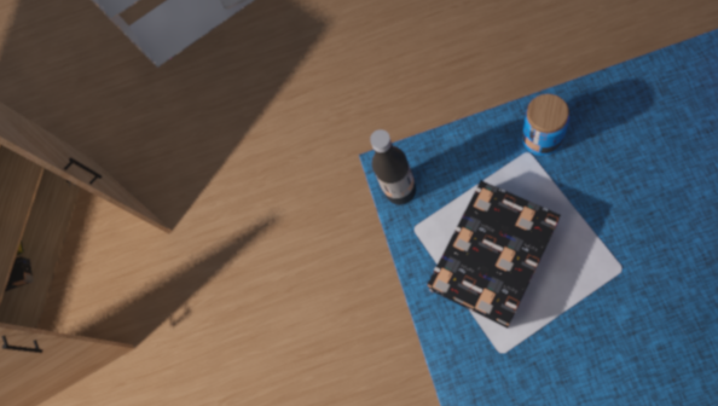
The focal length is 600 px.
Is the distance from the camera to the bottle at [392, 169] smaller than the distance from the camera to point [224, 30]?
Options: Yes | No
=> Yes
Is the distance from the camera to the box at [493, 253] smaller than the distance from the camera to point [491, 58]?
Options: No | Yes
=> Yes
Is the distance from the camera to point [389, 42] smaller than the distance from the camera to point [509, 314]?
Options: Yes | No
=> No
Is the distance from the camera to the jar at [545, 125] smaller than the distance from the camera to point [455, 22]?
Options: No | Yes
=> Yes
